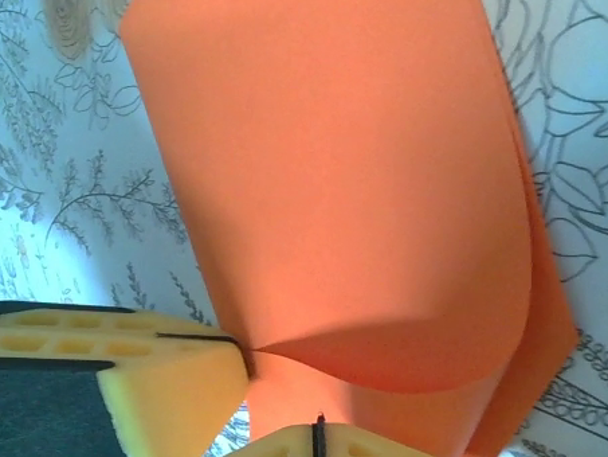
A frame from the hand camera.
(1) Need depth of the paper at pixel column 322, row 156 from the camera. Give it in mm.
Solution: 110 millimeters or so.
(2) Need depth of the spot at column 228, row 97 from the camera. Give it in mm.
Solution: 127 millimeters or so.
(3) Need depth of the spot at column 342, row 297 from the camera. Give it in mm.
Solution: 113 millimeters or so.
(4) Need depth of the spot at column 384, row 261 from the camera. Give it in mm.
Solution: 103 millimeters or so.
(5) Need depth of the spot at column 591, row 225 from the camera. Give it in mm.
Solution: 76 millimeters or so.
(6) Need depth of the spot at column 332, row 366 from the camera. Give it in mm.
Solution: 119 millimeters or so.
